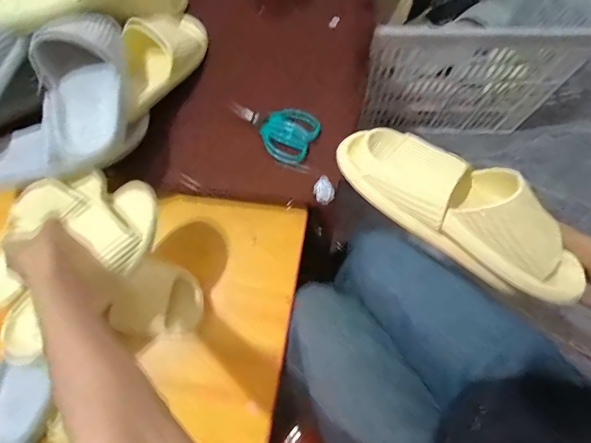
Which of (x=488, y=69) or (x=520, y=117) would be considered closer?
(x=488, y=69)

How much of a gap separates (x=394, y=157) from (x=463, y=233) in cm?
10.0

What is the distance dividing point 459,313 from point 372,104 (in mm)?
717

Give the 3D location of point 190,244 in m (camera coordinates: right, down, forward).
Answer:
(-0.169, 0.037, 0.590)

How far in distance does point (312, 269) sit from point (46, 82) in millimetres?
485

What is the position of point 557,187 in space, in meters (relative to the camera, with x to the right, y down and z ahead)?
(0.802, -0.103, 1.173)

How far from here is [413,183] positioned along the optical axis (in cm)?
37.3

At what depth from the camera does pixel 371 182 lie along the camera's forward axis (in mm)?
379

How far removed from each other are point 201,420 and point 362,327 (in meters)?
0.264

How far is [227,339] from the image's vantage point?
558 mm

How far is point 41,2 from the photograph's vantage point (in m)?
0.528

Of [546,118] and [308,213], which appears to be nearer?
[308,213]

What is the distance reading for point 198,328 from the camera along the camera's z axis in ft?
1.803

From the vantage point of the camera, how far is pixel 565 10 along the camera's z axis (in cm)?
115.2

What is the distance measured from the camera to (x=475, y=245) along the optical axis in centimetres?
36.6

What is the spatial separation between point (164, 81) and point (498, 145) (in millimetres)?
1068

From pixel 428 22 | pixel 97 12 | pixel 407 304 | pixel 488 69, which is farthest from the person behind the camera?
pixel 428 22

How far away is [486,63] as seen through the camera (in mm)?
935

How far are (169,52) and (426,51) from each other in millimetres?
623

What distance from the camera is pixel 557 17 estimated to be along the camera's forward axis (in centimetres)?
118.9

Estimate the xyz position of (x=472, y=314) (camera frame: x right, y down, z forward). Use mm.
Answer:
(234, 123, 502)

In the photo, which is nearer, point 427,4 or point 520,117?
point 520,117

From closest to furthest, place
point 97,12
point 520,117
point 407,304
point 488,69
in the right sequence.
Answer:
1. point 407,304
2. point 97,12
3. point 488,69
4. point 520,117
